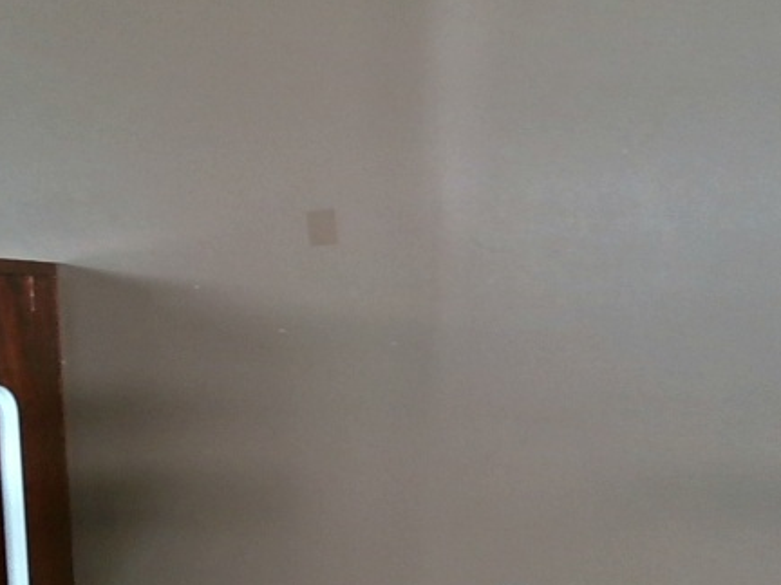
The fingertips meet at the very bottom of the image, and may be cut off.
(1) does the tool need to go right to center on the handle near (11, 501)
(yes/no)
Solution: no
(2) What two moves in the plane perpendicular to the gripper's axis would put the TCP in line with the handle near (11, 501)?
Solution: 0.198 m left / 0.096 m down
